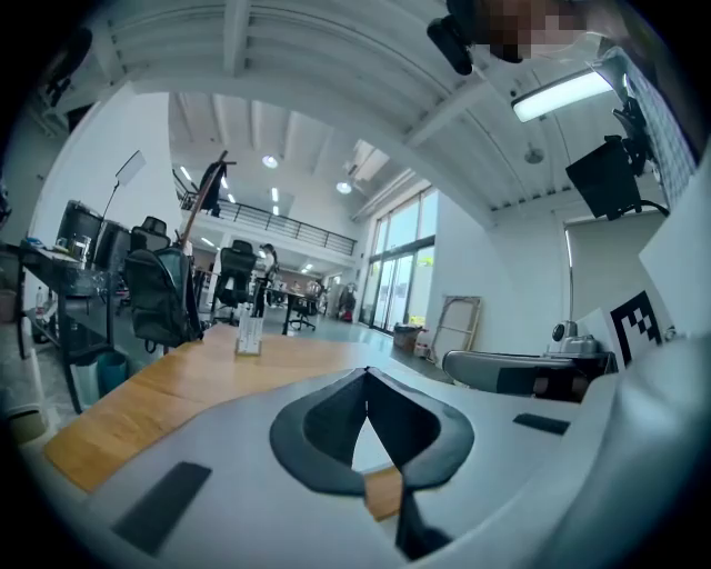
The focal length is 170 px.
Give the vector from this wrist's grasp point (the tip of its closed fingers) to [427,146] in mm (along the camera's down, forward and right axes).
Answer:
(-1646, 1414, 731)

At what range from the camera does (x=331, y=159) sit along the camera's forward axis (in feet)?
14.415

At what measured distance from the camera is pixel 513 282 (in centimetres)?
195.7

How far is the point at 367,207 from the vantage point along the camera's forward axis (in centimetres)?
582.1

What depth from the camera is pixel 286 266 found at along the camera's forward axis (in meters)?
5.527

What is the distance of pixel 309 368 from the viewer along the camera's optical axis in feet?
1.948

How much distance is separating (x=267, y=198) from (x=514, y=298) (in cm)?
693.8

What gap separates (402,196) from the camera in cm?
476.7

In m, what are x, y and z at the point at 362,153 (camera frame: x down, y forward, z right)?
(-3.723, 4.042, 0.014)

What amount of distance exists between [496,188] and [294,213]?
221.04 inches

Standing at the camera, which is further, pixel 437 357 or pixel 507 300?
pixel 437 357

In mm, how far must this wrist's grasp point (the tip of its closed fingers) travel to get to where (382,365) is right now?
782

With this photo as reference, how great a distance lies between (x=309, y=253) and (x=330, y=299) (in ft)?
5.752

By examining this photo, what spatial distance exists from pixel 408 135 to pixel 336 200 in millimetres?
4912

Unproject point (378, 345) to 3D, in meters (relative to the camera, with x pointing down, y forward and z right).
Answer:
(1.234, 3.377, 0.334)

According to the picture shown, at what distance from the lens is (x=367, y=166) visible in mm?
4486

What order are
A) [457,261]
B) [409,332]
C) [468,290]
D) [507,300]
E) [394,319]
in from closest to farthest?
1. [507,300]
2. [468,290]
3. [457,261]
4. [409,332]
5. [394,319]

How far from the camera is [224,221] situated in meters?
4.461

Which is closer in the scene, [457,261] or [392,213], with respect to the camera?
[457,261]

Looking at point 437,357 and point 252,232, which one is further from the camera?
point 252,232

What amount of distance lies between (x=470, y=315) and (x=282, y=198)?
20.664ft

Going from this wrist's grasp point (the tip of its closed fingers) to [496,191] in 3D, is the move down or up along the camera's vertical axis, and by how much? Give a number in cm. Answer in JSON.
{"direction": "up", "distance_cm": 142.2}

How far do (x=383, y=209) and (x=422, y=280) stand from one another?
3.171 m

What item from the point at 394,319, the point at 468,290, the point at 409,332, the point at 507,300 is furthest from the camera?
the point at 394,319

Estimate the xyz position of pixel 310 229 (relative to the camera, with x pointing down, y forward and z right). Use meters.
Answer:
(-1.978, 5.608, -1.812)

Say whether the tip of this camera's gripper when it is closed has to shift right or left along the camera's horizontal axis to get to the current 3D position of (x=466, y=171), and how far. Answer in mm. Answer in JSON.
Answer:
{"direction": "right", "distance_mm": 1336}

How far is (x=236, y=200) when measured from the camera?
14.793 ft
